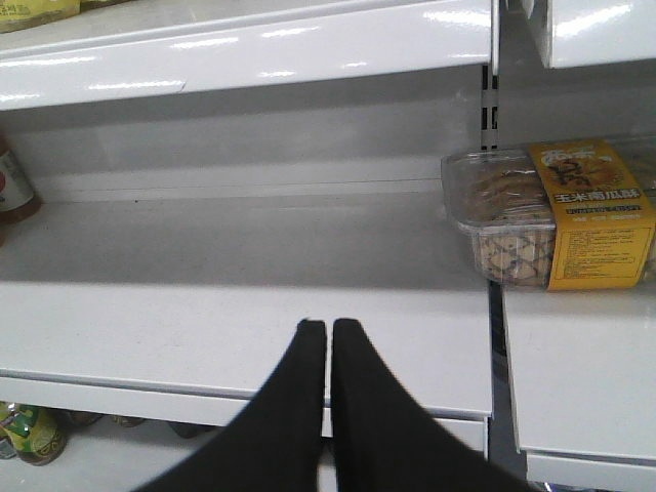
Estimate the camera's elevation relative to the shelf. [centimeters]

34

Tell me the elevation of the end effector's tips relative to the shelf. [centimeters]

25

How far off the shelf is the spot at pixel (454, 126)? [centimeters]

9

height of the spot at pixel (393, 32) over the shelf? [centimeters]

28

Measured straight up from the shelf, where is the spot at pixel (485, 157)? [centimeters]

9

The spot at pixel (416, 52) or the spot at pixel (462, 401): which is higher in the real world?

spot at pixel (416, 52)

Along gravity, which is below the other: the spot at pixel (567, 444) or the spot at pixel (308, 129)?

spot at pixel (567, 444)

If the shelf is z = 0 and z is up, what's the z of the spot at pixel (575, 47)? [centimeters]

27

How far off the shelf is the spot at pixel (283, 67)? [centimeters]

27

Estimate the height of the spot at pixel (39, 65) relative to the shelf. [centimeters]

29

